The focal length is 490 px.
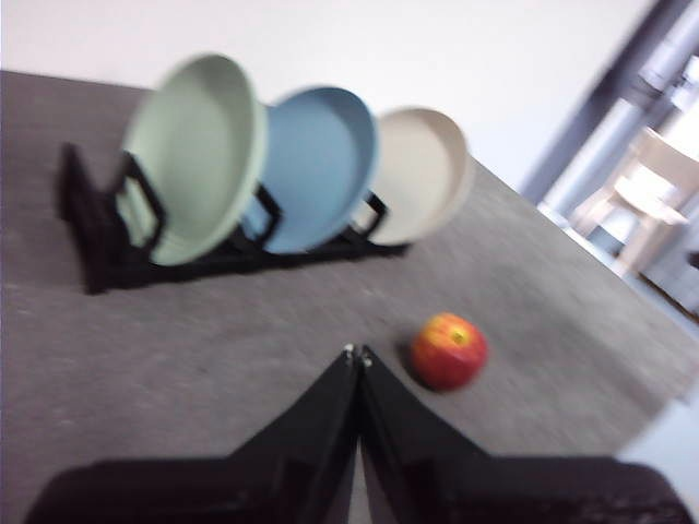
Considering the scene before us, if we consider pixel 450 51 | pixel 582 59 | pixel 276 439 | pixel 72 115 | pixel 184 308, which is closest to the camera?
pixel 276 439

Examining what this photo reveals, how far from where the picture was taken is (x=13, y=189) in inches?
19.04

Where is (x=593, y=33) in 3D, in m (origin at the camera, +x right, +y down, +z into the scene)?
(0.611, -0.595, 1.290)

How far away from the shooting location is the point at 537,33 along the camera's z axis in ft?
3.867

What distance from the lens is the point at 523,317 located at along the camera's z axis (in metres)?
0.696

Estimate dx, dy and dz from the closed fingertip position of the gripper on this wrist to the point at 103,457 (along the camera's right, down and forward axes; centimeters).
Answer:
(-16.9, 10.3, 19.8)

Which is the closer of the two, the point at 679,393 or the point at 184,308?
the point at 184,308

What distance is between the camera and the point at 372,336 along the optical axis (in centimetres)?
53.4

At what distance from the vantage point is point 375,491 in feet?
0.329

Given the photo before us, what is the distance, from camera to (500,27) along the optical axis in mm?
1097

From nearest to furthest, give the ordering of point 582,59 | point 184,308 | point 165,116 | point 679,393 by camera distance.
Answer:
point 184,308 → point 165,116 → point 679,393 → point 582,59

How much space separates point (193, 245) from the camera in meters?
0.446

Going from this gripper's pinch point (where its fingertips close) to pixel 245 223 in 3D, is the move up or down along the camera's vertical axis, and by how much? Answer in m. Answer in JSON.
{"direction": "up", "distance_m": 0.070}

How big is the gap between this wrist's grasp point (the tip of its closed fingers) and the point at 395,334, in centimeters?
42.6

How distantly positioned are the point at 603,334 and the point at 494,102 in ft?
2.426

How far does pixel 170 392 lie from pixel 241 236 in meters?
0.196

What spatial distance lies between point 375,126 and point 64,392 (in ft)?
1.185

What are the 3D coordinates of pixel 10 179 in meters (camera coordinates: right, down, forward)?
(-0.343, -0.082, 0.492)

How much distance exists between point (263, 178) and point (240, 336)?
20.6 centimetres

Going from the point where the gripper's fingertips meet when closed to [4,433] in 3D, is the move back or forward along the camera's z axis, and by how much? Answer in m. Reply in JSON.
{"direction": "forward", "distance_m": 0.184}

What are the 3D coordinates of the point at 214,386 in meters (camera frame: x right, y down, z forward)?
(-0.117, 0.102, 0.406)

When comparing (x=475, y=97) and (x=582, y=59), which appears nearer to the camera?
(x=475, y=97)

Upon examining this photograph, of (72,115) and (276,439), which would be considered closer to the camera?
(276,439)

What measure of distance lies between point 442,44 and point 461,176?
551 millimetres

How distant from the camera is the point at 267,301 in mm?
508

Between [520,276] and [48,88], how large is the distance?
71.5 cm

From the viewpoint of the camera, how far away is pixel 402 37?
3.213ft
